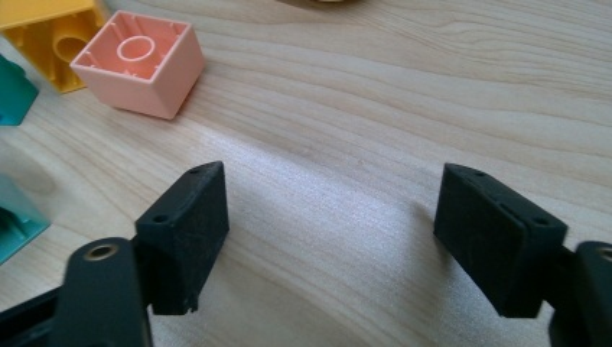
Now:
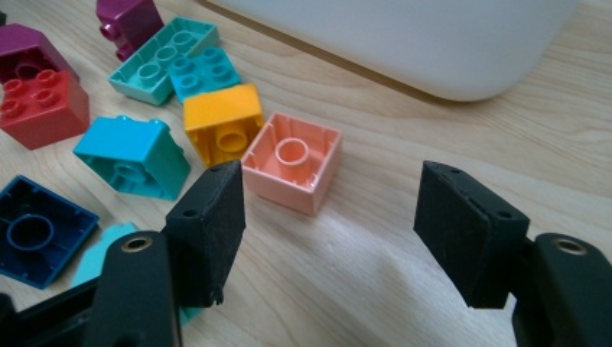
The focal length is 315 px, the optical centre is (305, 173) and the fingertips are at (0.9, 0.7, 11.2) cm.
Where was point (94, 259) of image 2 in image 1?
out of view
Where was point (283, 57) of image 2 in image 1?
out of view
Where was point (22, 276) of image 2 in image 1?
out of view
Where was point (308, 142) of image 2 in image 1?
[155, 38]
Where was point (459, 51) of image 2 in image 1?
out of view
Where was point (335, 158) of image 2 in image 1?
[184, 50]
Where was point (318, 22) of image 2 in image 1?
out of view
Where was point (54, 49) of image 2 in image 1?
out of view
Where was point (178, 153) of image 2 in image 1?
[16, 75]
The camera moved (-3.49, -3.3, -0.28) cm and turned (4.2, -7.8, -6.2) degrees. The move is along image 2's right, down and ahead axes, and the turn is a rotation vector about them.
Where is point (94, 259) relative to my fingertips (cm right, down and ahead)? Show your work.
In image 1: out of view, so can't triangulate
Depth by eye ≈ 9.1 cm
Right of the camera = (x - centre x) × depth / focal length = (94 - 305) × 9.1 / 315 = -6.1 cm
Down from the camera = (y - centre y) × depth / focal length = (259 - 173) × 9.1 / 315 = 2.5 cm
Offset = (right, down, depth) - fingertips = (-6.1, 2.5, 9.1) - (0.9, 0.7, 11.2) = (-7.0, 1.8, -2.1) cm
Would the fingertips close on that exact spot? no
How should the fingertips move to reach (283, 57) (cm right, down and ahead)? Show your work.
In image 1: out of view, so can't triangulate
Depth by eye ≈ 19.2 cm
Right of the camera = (x - centre x) × depth / focal length = (283 - 305) × 19.2 / 315 = -1.3 cm
Down from the camera = (y - centre y) × depth / focal length = (57 - 173) × 19.2 / 315 = -7.1 cm
Offset = (right, down, depth) - fingertips = (-1.3, -7.1, 19.2) - (0.9, 0.7, 11.2) = (-2.2, -7.8, 8.0) cm
Would the fingertips close on that exact spot? no
